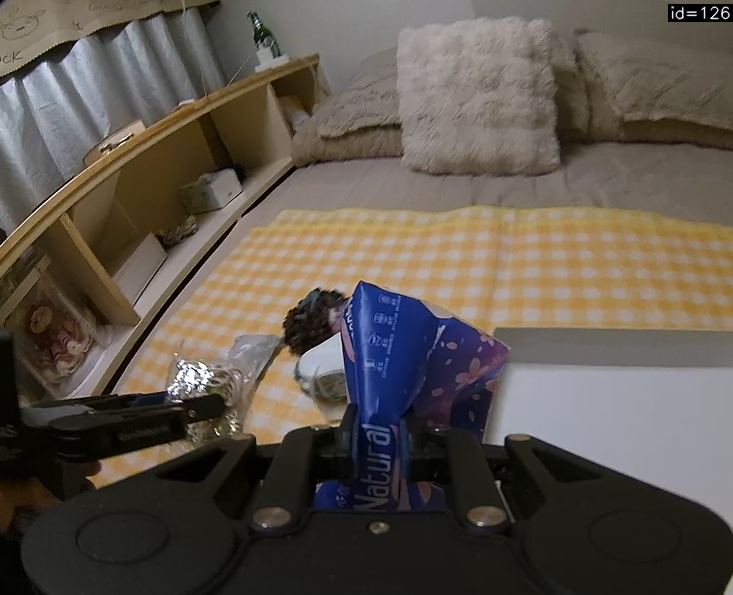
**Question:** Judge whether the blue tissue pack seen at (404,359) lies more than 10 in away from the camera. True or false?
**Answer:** false

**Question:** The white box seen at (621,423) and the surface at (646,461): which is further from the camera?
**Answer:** white box seen at (621,423)

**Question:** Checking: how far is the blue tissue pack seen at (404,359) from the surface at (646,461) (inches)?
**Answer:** 10.6

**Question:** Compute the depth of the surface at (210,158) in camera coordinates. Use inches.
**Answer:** 41.1

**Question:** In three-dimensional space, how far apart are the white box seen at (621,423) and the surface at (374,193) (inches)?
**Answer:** 25.4

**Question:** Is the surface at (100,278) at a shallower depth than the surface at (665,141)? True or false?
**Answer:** true

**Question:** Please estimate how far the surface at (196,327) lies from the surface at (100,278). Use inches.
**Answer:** 8.0

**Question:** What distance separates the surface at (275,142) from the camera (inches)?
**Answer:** 40.2

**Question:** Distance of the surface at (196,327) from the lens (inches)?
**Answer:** 21.5

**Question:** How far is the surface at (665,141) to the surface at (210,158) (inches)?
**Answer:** 51.1

